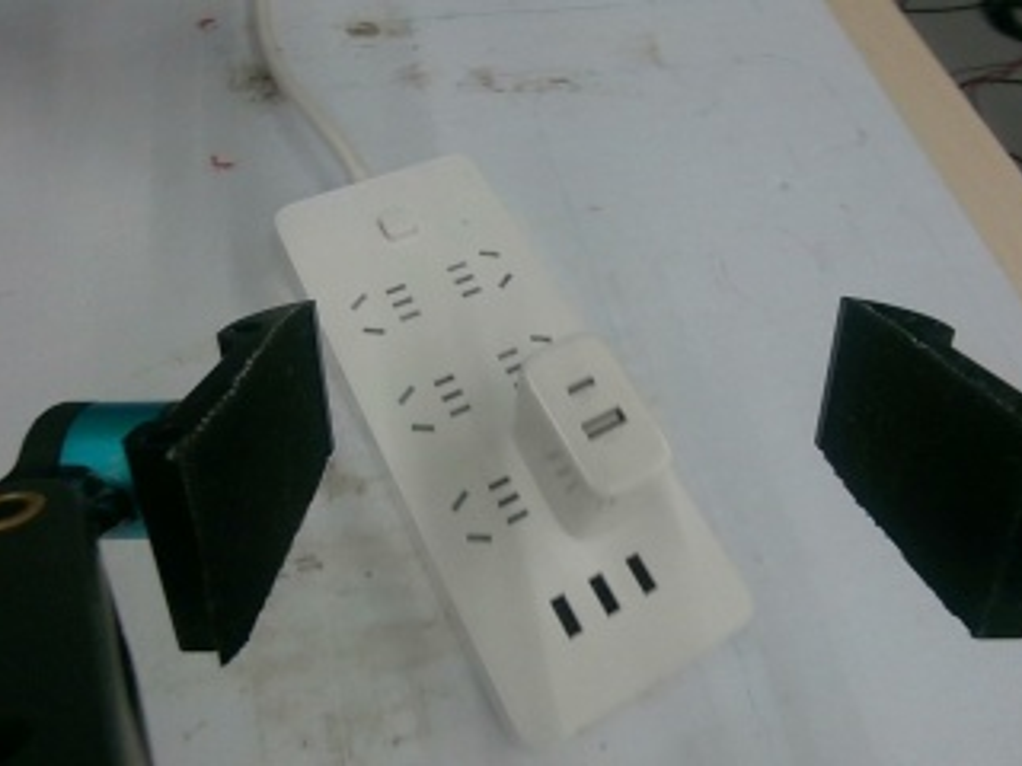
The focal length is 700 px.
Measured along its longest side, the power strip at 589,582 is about 21.2cm.
